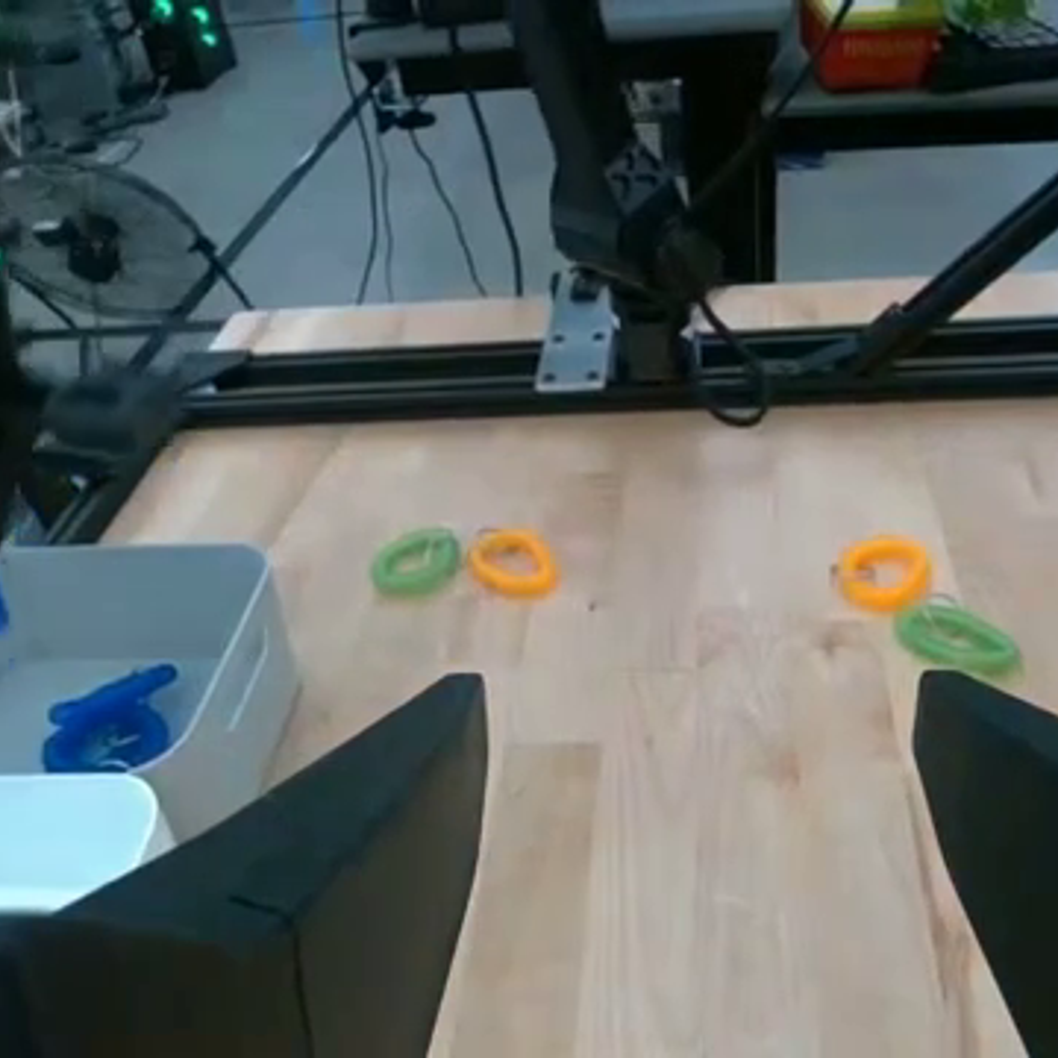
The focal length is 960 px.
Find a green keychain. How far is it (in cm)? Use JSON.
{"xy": [415, 562], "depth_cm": 56.8}
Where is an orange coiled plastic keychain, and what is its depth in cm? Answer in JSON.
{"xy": [509, 542], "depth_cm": 57.2}
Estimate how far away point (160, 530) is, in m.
0.618
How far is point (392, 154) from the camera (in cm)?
356.0
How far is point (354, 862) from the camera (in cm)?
6.7
